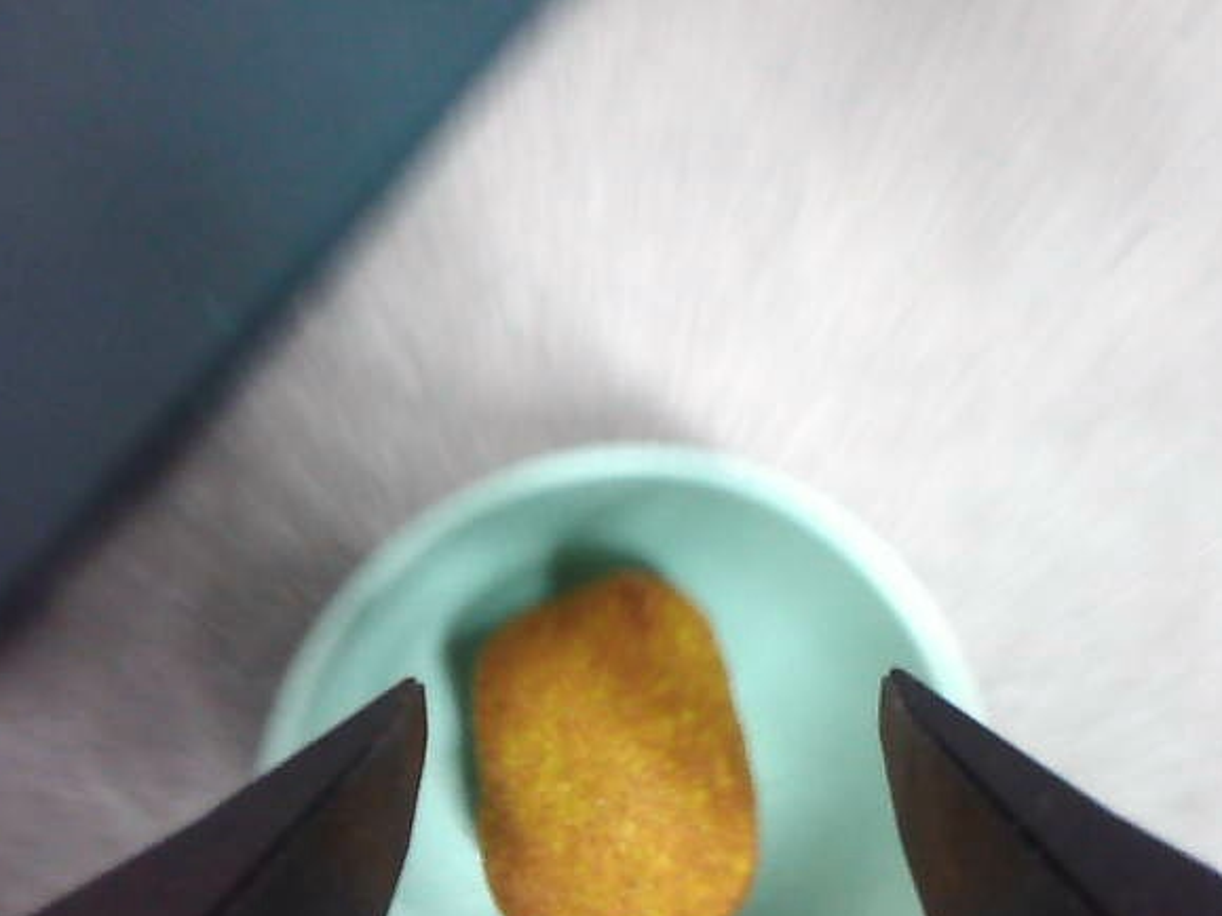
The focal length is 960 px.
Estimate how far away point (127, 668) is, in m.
0.200
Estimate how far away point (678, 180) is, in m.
0.231
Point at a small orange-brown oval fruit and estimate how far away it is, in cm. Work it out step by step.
Location: (615, 767)
Edges: (480, 791), (745, 749)
Apparent span = √((745 − 480)² + (791 − 749)²) = 268 px
True span ≈ 4.9 cm
Depth = focal length × true span / apparent span = 960 × 4.9 / 268 = 17.6 cm
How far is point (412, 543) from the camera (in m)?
0.165
